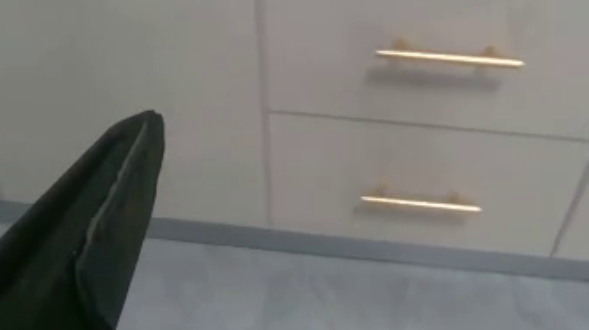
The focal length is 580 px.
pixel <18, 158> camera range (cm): 79.3
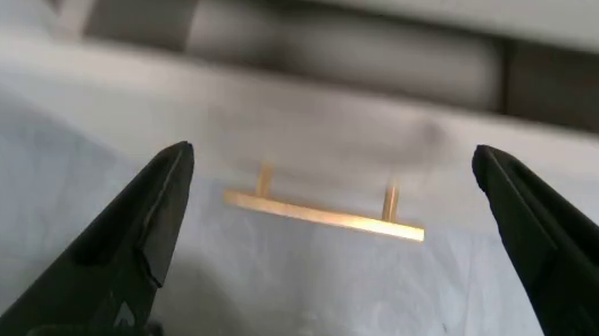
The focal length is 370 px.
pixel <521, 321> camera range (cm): 62.8
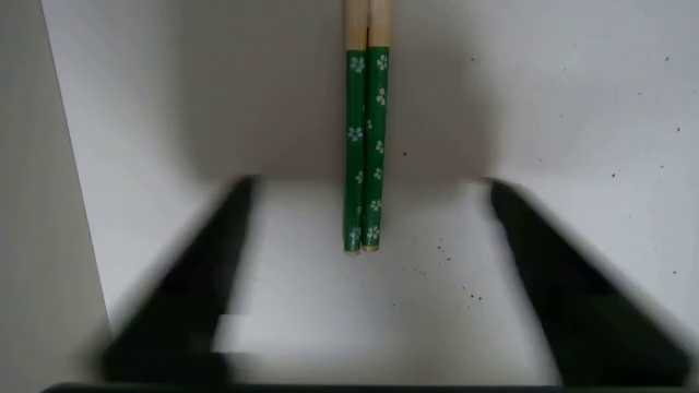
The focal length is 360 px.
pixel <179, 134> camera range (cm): 13.1
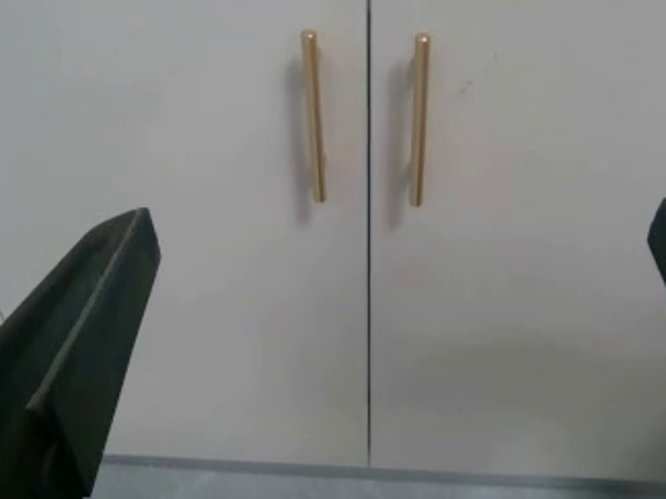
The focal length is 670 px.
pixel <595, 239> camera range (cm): 57.6
